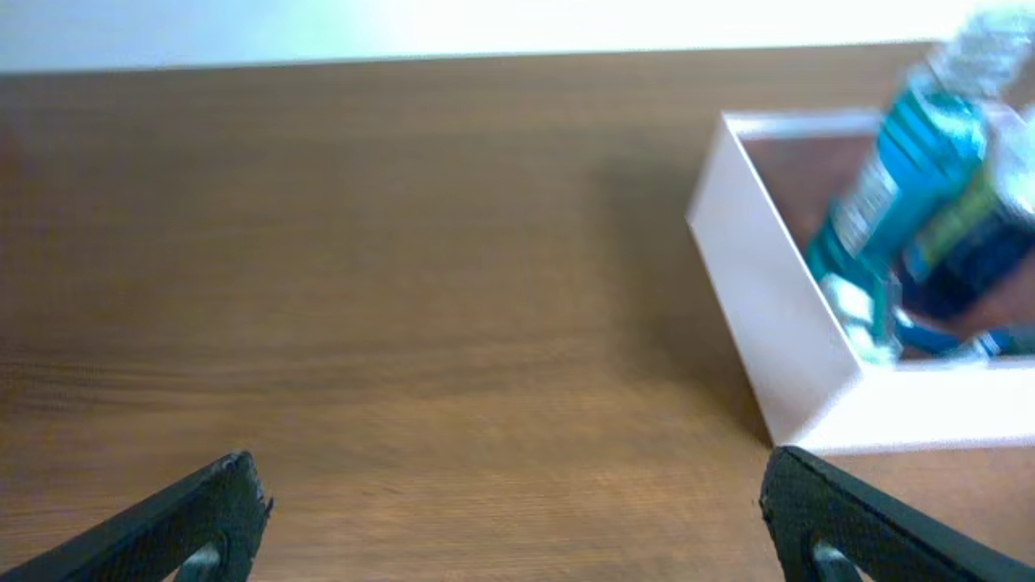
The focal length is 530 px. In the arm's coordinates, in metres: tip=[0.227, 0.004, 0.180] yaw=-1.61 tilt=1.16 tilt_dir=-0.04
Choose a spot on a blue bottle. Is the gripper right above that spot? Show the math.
Blue bottle: at (922, 164)
Where the gripper would land: below the picture
Offset right in the picture ≈ 0.212 m
Offset up in the picture ≈ 0.193 m
Picture right, in the arm's axes = (cos(yaw), sin(yaw)) = (cos(-1.61), sin(-1.61)) = (-0.039, -0.999)
Picture up, in the arm's axes = (-sin(yaw), cos(yaw)) = (0.999, -0.039)
Move = offset right * picture right + offset up * picture up = 0.212 * (-0.039, -0.999) + 0.193 * (0.999, -0.039) = (0.185, -0.219) m
Target = tip + move = (0.227, 0.004) + (0.185, -0.219) = (0.412, -0.215) m
Length of the move = sqrt(0.185^2 + (-0.219)^2) = 0.287 m
Lined up (within 0.02 m)? 0.287 >= 0.02, so no
